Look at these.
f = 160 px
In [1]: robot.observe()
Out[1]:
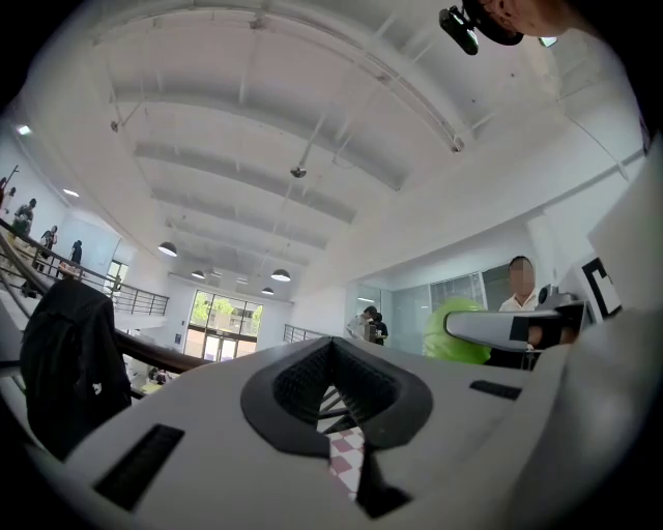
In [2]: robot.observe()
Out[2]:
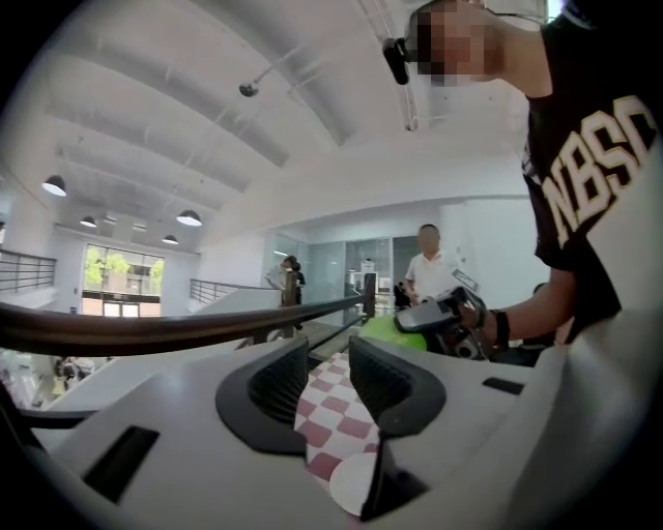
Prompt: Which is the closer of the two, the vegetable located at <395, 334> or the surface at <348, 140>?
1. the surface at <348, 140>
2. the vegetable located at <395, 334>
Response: 2.

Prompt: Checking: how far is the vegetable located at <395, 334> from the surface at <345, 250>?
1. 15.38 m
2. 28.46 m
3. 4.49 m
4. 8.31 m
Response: 3.

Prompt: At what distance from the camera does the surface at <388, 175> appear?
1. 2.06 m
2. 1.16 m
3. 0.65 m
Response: 1.

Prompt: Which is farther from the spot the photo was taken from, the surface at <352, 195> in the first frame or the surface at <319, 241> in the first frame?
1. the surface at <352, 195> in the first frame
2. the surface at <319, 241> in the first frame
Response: 2.

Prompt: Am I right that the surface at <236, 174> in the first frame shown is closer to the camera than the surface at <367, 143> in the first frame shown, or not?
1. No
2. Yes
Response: 1.

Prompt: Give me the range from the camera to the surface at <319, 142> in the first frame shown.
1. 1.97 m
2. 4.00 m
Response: 1.

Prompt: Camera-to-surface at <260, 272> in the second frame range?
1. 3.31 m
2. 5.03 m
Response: 1.

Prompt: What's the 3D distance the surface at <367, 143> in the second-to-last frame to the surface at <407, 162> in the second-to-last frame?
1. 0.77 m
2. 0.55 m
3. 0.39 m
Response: 1.

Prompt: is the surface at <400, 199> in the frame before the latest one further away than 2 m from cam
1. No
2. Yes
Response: 2.

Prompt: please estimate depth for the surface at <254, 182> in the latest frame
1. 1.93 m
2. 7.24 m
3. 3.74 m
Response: 3.

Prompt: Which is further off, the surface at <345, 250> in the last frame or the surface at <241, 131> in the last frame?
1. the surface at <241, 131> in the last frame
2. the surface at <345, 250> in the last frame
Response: 2.

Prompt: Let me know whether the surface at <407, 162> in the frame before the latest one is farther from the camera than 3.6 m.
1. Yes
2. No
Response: 2.

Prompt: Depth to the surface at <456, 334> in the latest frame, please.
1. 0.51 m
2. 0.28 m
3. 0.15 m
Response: 3.

